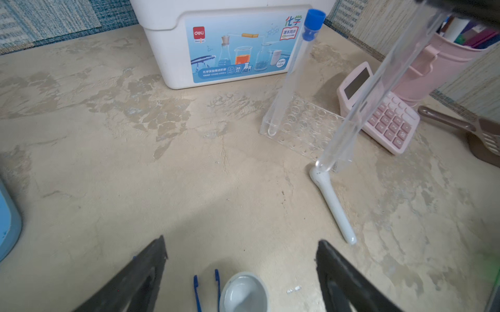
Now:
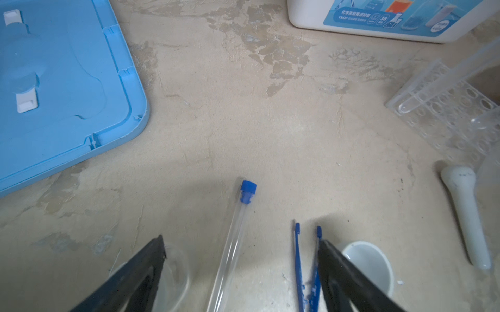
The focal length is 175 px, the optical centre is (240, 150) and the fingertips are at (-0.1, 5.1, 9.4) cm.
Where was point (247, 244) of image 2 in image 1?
out of view
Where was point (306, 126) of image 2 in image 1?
[195, 175]
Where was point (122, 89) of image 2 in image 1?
out of view
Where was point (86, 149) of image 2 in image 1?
out of view
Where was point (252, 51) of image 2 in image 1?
[136, 122]
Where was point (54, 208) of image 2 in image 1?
out of view
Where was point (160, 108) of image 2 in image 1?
[35, 213]
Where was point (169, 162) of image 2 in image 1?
[50, 269]
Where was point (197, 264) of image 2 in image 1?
out of view
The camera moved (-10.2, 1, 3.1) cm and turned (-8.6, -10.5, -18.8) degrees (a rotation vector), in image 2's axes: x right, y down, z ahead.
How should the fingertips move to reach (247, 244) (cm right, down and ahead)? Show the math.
Match in image 1: out of view, so can't triangulate
Estimated depth ~ 17.3 cm
Right of the camera ~ 0.7 cm
Down from the camera ~ 8.7 cm
From the fingertips = (right, down, depth) - fingertips = (0.7, 8.7, 17.3) - (-0.1, 5.1, 9.4) = (0.8, 3.6, 7.9) cm
Between the fingers? no
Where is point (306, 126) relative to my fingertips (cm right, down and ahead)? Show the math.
Match in image 1: (195, 175)
Lens distortion: small
Without the rotation = (195, 175) rotated by (8.6, 10.5, 18.8) degrees = (226, 138)
Shift in x = 226 - 306 = -80 px
Pixels from centre = 226 - 240 = -14 px
Depth = (focal length * move right - pixels from centre * move ahead) / shift = (175 * (-10.2) - (-14) * 3.1) / (-80) = (-1785 - (-43.4)) / (-80) = -1741.6 / (-80) = 21.8 cm
Right of the camera ~ 8.3 cm
Down from the camera ~ -2.8 cm
From the fingertips = (right, down, depth) - fingertips = (8.3, -2.8, 21.8) - (-0.1, 5.1, 9.4) = (8.4, -7.9, 12.4) cm
Between the fingers? no
